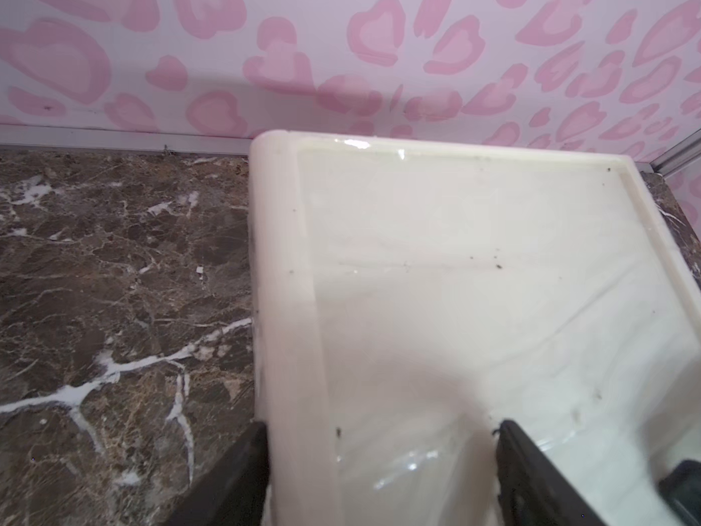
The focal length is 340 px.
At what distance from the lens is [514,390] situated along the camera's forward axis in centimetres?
10.0

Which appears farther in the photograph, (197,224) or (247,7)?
(197,224)

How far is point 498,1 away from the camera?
0.958ft

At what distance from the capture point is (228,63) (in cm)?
31.4

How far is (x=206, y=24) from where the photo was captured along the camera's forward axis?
0.281 m

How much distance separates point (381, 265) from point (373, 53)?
29.4 cm

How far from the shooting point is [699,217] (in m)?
0.563

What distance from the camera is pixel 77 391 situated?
0.261 meters

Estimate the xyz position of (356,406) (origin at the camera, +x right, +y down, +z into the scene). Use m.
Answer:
(0.002, 0.033, 0.085)

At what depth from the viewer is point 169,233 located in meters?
0.315

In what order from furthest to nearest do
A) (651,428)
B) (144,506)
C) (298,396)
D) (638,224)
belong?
(144,506)
(638,224)
(651,428)
(298,396)

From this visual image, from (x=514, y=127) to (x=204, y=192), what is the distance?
1.326 ft

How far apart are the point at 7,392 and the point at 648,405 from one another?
0.362 meters

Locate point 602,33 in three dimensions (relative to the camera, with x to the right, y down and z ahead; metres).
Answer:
(0.278, -0.237, 0.335)

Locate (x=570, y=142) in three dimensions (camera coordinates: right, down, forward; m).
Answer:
(0.355, -0.181, 0.501)

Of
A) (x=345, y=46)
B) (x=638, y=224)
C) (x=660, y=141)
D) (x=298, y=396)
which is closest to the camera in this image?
(x=298, y=396)

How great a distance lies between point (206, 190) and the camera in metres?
0.337

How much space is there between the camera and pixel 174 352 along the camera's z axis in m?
0.283

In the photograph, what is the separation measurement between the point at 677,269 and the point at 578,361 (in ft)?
0.257

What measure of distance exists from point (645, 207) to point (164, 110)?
398 millimetres

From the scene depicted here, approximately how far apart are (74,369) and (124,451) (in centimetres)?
6.7

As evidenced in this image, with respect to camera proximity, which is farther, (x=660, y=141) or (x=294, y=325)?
(x=660, y=141)
